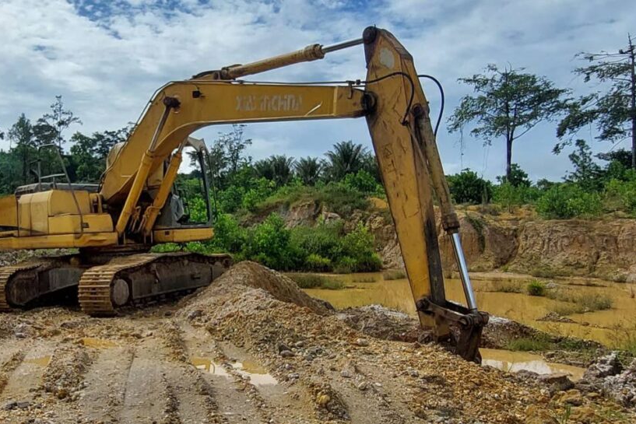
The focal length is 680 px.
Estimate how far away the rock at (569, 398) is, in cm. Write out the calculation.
Opposite edges: (559, 399), (583, 399)
True span ≈ 19.0 cm
Span in the image = 583 − 559 = 24 px
Distance from the camera = focal length × true span / span in the image = 680 × 19.0 / 24 = 538.3 cm
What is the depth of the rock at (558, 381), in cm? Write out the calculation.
Opposite edges: (541, 383), (572, 381)
True span ≈ 27.3 cm
Span in the image = √((572 − 541)² + (383 − 381)²) = 31 px
Distance from the camera = focal length × true span / span in the image = 680 × 27.3 / 31 = 598.8 cm
